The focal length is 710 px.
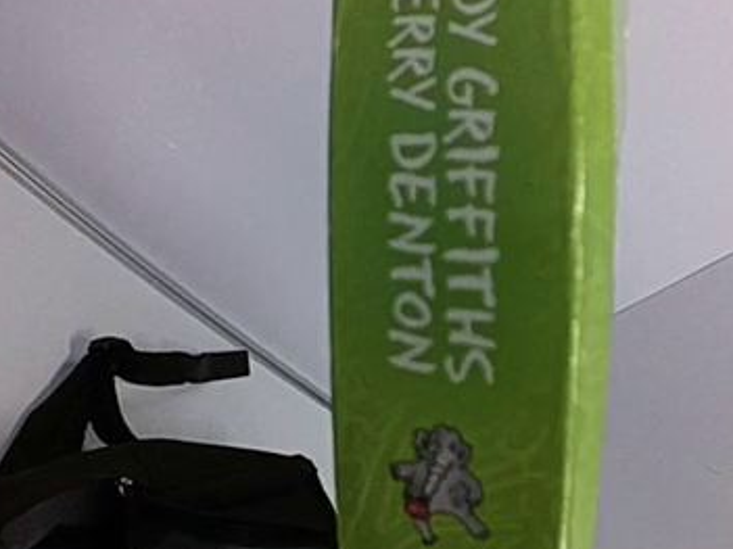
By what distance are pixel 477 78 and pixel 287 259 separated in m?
0.652

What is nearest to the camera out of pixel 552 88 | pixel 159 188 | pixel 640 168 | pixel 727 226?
pixel 552 88

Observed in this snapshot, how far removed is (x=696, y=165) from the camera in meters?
0.715

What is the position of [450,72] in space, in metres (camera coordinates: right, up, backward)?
(0.006, 0.016, -0.055)

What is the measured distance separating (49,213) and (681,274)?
0.748 m

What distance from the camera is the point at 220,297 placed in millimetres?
719

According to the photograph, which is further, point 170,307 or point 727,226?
point 727,226

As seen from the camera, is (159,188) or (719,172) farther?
(719,172)

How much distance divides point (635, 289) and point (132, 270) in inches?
23.99

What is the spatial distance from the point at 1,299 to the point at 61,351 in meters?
0.058

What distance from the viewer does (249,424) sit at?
0.656m

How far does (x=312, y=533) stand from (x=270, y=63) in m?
0.355

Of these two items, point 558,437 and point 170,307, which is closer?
point 558,437

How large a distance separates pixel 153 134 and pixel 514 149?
1.804 feet

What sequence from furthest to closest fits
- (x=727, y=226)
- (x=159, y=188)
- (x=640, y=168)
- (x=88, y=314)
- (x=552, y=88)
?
1. (x=727, y=226)
2. (x=640, y=168)
3. (x=159, y=188)
4. (x=88, y=314)
5. (x=552, y=88)

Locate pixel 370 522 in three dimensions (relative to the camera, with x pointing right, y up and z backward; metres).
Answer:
(0.000, -0.022, -0.062)

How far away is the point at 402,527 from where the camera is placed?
0.060 m

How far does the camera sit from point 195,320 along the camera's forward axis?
658 millimetres

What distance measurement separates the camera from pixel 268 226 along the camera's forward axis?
660 mm

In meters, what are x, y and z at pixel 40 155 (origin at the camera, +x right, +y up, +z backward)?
(-0.271, 0.098, -0.545)

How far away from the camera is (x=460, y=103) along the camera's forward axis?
0.054 meters

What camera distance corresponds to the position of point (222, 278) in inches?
27.48

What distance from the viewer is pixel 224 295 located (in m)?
0.717
